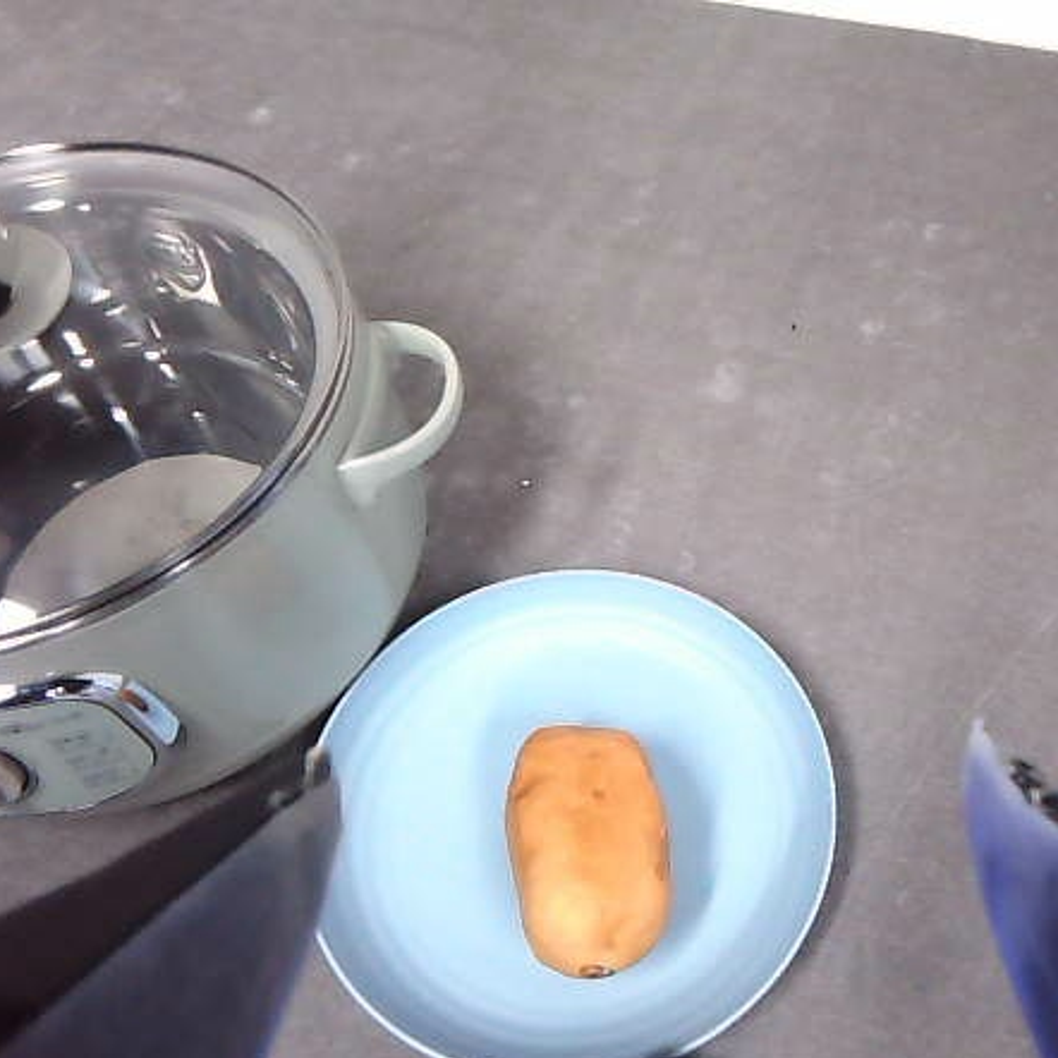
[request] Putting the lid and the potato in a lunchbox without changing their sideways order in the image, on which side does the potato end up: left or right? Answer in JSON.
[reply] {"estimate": "right"}
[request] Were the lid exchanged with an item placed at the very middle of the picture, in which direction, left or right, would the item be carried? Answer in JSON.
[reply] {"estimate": "left"}
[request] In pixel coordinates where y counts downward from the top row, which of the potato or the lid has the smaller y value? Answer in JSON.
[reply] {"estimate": "the lid"}
